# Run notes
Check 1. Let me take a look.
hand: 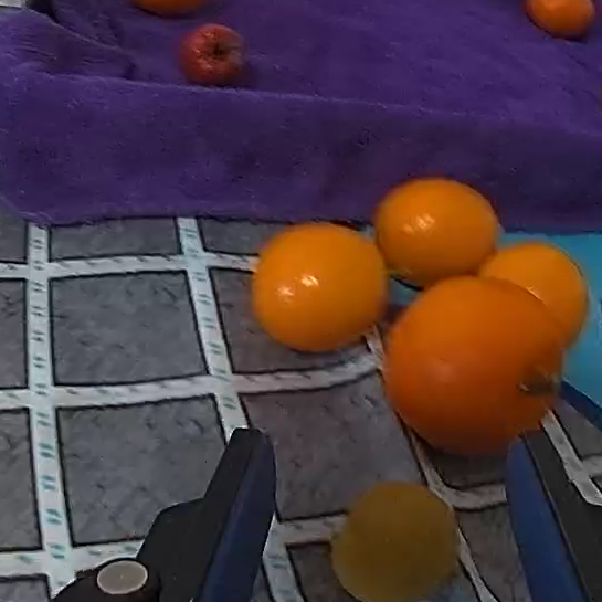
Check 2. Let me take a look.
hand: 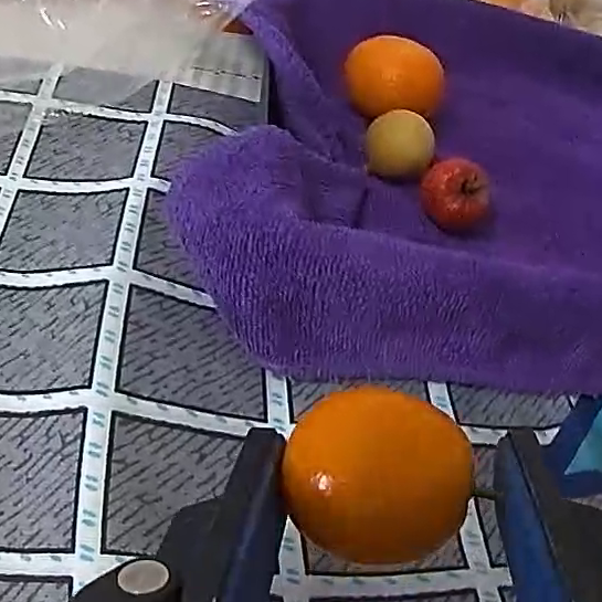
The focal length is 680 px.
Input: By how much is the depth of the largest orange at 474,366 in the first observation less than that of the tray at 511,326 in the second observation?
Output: 2.9cm.
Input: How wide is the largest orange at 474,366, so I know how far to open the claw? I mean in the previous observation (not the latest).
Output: Around 3.8cm.
